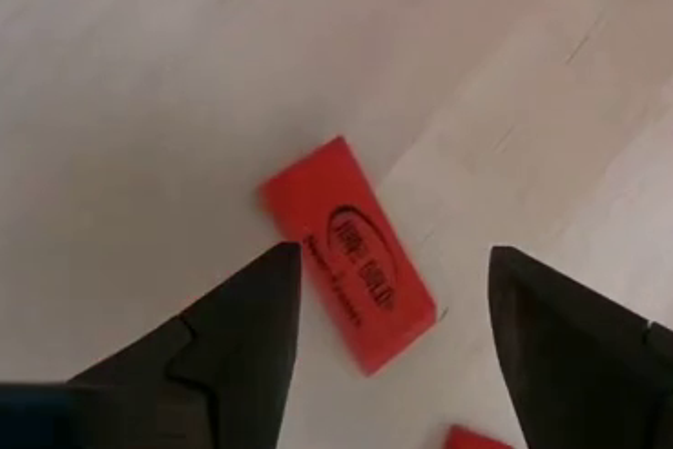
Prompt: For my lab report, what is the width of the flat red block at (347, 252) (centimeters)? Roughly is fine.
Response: 2 cm

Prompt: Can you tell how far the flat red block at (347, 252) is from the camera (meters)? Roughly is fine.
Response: 0.12 m

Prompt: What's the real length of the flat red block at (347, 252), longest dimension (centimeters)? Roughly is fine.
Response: 5 cm

